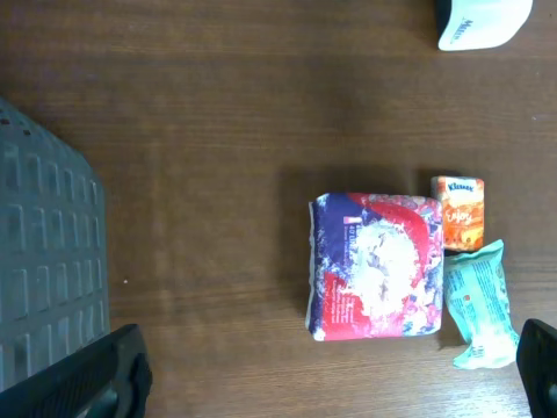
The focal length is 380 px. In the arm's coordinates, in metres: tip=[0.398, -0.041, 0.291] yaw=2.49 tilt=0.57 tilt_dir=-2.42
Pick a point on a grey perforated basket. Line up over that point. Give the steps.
Grey perforated basket: pixel (36, 311)
Spot straight below the gripper: (297, 272)
Error right in the picture ≈ -0.166 m
Error up in the picture ≈ -0.018 m
Picture right, in the arm's axes = (cos(yaw), sin(yaw)) = (cos(2.49), sin(2.49)) = (-0.795, 0.606)
Picture up, in the arm's axes = (-sin(yaw), cos(yaw)) = (-0.606, -0.795)
Move = error right × picture right + error up × picture up = -0.166 × (-0.795, 0.606) + (-0.018) × (-0.606, -0.795) = (0.143, -0.086) m
New position = tip + move = (0.398, -0.041) + (0.143, -0.086) = (0.541, -0.127) m
Distance to move = √(0.143² + (-0.086)²) = 0.167 m
Already lined up (within 0.02 m)? 0.167 ≥ 0.02, so no
